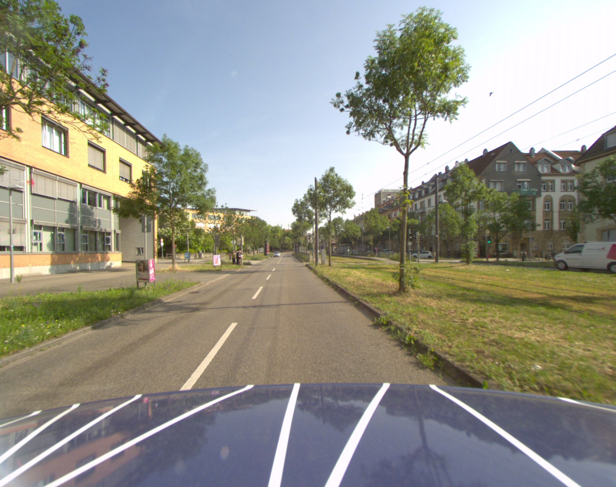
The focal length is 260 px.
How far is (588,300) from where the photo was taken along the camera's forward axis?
8033mm

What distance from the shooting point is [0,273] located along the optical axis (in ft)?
43.3

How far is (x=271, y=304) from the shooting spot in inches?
320

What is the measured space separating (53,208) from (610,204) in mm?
39668

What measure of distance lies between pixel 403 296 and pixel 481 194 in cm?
1812

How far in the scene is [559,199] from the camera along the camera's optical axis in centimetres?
5012

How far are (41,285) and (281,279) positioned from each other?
11.7 m

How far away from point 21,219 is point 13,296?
8.14 meters

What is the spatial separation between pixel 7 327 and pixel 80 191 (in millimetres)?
18354

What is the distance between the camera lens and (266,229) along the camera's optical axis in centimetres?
6693

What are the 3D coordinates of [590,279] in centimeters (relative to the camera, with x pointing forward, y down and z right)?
(1235, 163, 1262)

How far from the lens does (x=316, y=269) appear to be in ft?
62.1

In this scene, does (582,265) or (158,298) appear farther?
(582,265)

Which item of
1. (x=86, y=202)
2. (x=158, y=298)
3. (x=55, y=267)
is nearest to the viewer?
(x=158, y=298)

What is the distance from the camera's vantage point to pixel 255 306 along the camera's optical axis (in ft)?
26.1

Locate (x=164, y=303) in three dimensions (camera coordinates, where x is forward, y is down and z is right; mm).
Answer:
(8641, 2040, -4877)

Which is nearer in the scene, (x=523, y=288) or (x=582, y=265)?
(x=523, y=288)

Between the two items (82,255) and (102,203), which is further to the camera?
(102,203)

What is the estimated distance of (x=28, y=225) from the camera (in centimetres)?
1487

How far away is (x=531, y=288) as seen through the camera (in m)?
10.4

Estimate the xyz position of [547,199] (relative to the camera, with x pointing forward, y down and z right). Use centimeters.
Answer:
(5005, -793, 4326)

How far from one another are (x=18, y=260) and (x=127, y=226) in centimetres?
1606

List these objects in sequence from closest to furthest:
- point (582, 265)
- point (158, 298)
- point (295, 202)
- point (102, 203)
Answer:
point (158, 298)
point (582, 265)
point (102, 203)
point (295, 202)
